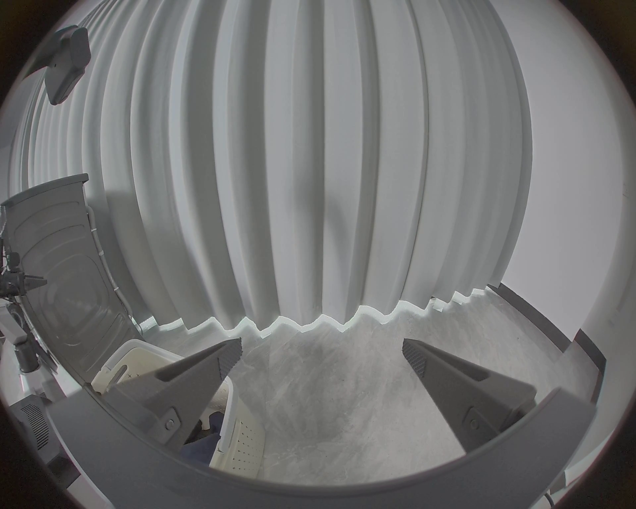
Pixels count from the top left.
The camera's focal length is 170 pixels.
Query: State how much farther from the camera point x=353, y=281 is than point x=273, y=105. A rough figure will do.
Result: Looks like 261 mm.
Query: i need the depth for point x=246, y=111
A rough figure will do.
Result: The camera is 425 mm from point x=246, y=111.
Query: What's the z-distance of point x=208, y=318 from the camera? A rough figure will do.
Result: Its depth is about 789 mm.
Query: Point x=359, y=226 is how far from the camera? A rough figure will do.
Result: 609 mm, roughly.
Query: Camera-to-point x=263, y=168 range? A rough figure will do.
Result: That's 547 mm.
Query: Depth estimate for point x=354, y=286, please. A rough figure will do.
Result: Its depth is about 731 mm.
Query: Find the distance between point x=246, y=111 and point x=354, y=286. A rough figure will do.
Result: About 768 mm apart.
